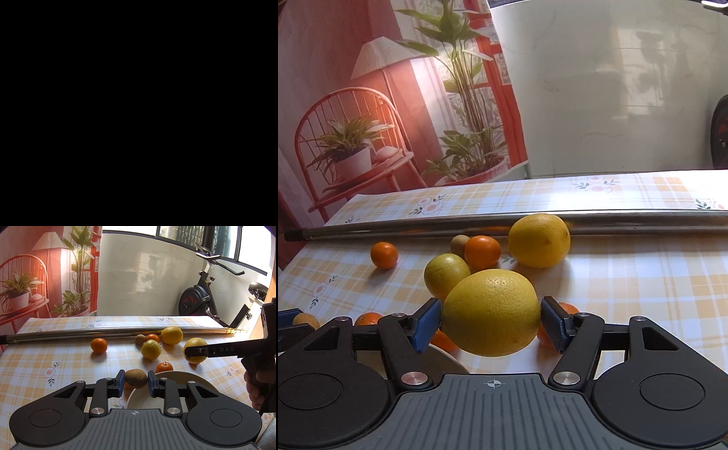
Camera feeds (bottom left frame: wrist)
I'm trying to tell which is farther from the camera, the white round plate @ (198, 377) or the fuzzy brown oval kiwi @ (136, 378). The white round plate is deeper.
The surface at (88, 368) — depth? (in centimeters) 26.4 centimeters, roughly.
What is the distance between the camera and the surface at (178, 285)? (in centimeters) It's about 145.1 centimeters away.
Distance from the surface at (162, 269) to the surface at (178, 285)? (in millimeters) Around 300 millimeters, point to point.
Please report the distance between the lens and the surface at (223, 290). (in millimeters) It's roughly 1085 millimeters from the lens.
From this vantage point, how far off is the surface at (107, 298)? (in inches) About 53.0 inches.
